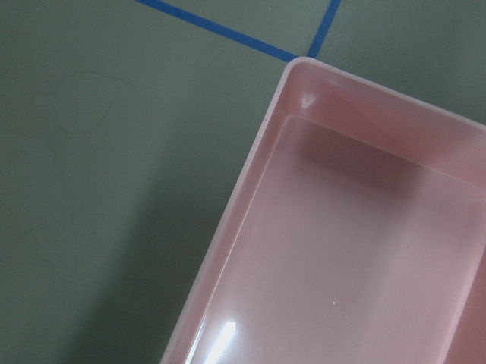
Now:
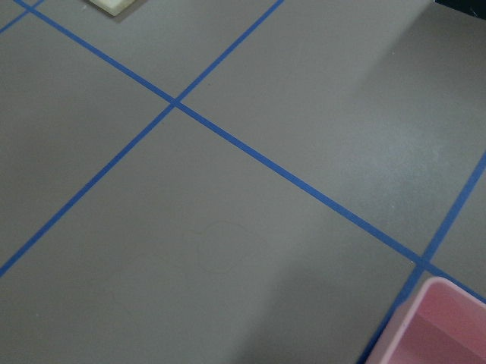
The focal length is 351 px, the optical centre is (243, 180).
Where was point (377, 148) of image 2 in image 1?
out of view
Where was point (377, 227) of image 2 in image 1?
[254, 36]
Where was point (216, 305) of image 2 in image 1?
[90, 165]
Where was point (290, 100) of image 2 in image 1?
out of view
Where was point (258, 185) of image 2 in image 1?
[108, 17]
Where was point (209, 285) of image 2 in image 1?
[77, 146]
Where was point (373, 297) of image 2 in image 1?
[258, 114]
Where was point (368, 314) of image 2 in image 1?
[255, 133]
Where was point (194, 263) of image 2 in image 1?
[54, 127]
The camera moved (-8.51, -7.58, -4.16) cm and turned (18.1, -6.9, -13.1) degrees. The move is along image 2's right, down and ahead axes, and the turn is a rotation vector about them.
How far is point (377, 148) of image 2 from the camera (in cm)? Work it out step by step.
In image 1: out of view, so can't triangulate
Depth by eye ≈ 46.8 cm
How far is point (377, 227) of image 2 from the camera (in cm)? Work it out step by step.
In image 1: (254, 36)
Lens distortion: small
Without the rotation = (254, 36) rotated by (-18.1, 6.9, 13.1) degrees = (313, 163)
Parallax in x = 313 - 377 = -64 px
Pixels from centre = 313 - 243 = 70 px
Depth = (focal length × move right - pixels from centre × move ahead) / parallax = (351 × (-8.51) - 70 × (-4.16)) / (-64) = (-2987.01 - (-291.2)) / (-64) = -2695.81 / (-64) = 42.1 cm
